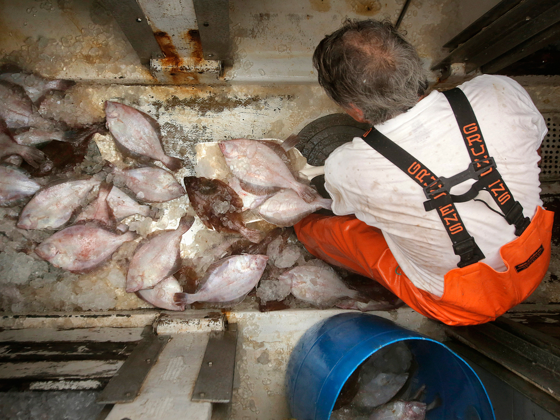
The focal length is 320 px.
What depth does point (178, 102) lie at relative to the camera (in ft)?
9.44

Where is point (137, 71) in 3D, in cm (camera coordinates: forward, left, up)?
(275, 122, 119)

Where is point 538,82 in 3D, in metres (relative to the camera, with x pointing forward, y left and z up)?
(3.00, -2.41, 1.19)

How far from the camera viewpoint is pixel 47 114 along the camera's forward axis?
8.97 ft

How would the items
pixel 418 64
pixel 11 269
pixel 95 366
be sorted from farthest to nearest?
pixel 11 269
pixel 95 366
pixel 418 64

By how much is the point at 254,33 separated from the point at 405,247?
224 centimetres

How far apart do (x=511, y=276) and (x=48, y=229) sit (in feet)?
10.8

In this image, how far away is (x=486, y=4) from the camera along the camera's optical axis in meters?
2.68

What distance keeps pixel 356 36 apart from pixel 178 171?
1891 millimetres

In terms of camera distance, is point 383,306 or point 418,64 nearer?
point 418,64

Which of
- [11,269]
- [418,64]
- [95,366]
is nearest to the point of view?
[418,64]

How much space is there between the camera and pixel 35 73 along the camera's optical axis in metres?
2.71

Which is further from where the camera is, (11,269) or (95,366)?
(11,269)

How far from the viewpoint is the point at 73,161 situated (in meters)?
2.78

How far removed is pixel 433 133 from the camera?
1.51m

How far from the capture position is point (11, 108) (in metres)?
2.65

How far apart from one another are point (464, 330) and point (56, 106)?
148 inches

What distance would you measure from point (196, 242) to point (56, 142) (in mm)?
1470

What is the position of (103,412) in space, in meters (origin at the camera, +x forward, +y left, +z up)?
(1.73, 0.95, -1.09)

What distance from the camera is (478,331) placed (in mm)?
2376

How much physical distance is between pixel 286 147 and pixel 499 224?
5.38 feet

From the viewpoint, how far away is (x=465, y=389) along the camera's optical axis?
204 cm

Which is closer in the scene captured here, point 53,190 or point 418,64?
point 418,64
